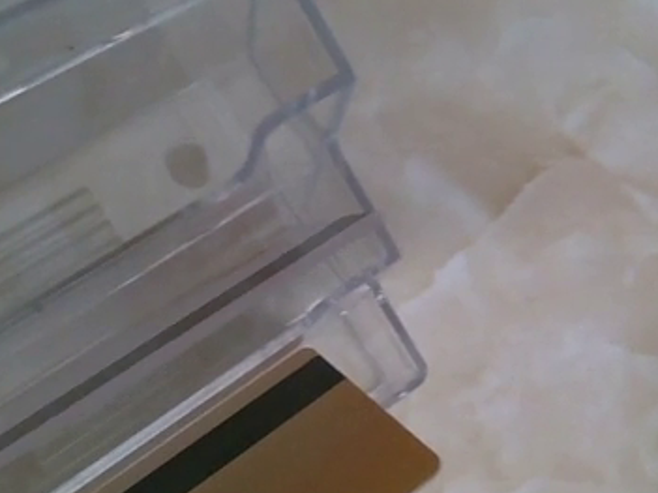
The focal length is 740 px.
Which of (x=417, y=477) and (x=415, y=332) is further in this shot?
(x=415, y=332)

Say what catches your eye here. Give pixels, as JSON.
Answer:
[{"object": "clear box", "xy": [44, 150]}]

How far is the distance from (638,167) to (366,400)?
0.10 metres

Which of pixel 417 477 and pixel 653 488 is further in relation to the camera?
pixel 653 488

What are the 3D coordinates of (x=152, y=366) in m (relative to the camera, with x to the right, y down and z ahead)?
(-0.037, 0.025, 0.157)

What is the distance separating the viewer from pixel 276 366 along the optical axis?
0.16m

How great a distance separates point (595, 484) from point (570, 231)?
65 millimetres

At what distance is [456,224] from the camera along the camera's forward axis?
17.8 centimetres

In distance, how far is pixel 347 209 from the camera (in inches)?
6.76

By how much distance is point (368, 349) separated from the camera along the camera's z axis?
0.17 m

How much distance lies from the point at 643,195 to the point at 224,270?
0.367 ft

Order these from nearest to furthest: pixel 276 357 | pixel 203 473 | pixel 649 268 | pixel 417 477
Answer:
1. pixel 417 477
2. pixel 203 473
3. pixel 276 357
4. pixel 649 268

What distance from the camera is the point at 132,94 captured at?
163 millimetres

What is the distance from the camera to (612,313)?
7.29 inches

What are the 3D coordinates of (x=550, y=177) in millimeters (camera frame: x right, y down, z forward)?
(56, -18, 185)

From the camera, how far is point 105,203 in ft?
0.52

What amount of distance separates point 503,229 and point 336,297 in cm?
4.6

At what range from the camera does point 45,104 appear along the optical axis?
15.9cm
